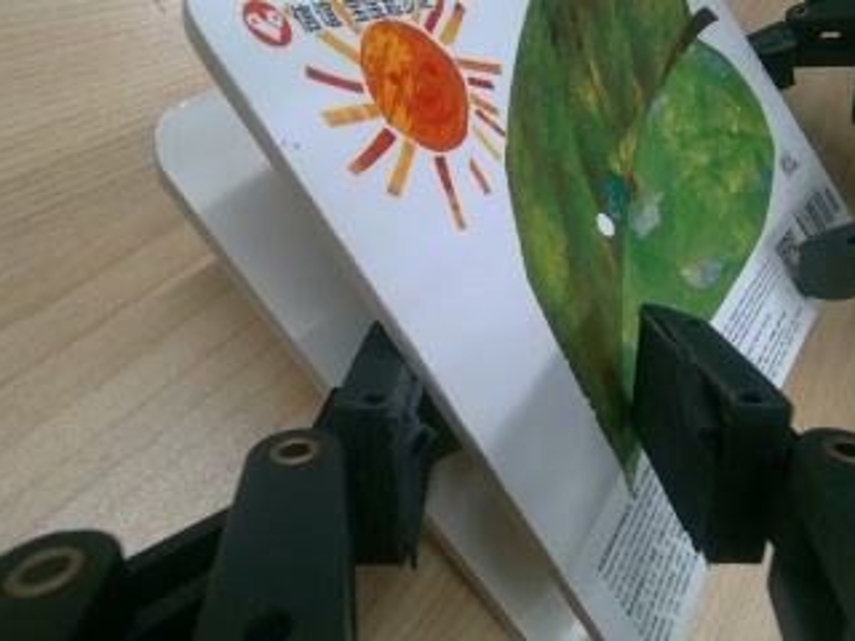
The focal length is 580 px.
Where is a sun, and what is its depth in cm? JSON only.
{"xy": [423, 86], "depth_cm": 9.0}
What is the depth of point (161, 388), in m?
0.121
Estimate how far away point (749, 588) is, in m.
0.144
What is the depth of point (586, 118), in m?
0.124
